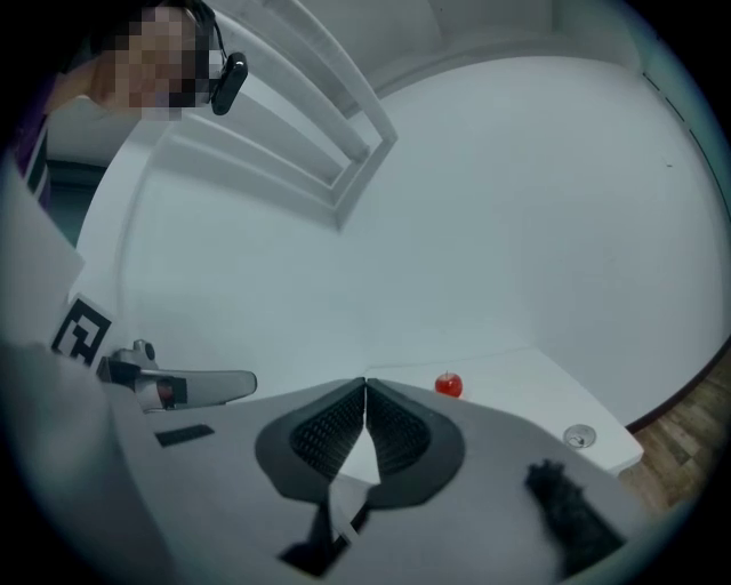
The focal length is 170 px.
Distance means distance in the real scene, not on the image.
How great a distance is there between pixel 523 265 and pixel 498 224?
19.5 centimetres

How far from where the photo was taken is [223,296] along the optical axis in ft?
1.383

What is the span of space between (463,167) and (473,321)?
27.73 inches

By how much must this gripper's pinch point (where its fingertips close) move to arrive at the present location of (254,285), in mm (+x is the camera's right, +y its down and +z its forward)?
(-367, -73, 410)

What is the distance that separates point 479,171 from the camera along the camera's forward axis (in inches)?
23.85

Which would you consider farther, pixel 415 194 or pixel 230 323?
pixel 415 194

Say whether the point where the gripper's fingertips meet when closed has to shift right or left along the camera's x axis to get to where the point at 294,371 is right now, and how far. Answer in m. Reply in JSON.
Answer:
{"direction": "left", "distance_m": 0.250}

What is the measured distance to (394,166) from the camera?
82.3 cm

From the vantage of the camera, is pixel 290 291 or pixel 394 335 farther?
pixel 394 335

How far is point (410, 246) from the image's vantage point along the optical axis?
784 millimetres

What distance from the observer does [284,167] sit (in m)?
0.748

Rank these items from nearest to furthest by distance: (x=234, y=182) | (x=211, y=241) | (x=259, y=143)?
(x=211, y=241) < (x=234, y=182) < (x=259, y=143)

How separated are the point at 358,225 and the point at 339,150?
66.7 cm

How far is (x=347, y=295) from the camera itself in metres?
0.944

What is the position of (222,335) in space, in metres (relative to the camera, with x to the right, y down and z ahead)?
(-0.404, 0.124, 0.393)

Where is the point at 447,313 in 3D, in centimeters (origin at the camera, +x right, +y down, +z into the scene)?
(34.7, 9.7, 69.8)

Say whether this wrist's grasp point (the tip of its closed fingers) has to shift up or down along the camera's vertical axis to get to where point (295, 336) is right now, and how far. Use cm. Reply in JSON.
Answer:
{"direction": "down", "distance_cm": 11.6}

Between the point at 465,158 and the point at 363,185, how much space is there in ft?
1.857

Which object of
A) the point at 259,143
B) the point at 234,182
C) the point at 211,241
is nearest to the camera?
the point at 211,241

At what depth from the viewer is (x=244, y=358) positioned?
1.412 ft

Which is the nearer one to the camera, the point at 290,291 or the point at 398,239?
the point at 290,291

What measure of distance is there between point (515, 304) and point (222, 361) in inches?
39.65

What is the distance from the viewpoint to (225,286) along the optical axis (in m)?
0.434

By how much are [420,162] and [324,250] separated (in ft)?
2.238

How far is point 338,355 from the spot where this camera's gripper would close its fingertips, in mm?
708

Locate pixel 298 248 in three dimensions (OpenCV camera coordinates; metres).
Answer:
(-0.300, -0.189, 0.725)

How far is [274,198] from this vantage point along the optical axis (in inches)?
26.13
